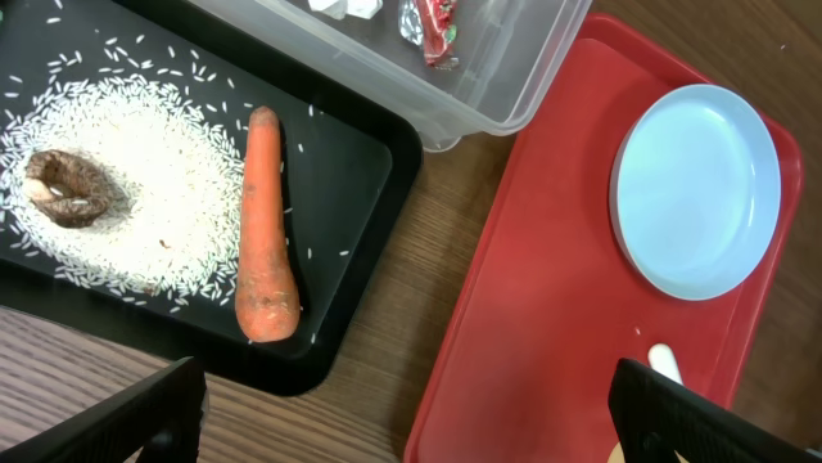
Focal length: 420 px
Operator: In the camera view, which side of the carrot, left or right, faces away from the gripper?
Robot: left
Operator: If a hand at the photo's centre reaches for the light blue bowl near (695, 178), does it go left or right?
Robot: right
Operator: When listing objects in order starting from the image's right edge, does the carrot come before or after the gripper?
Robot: after
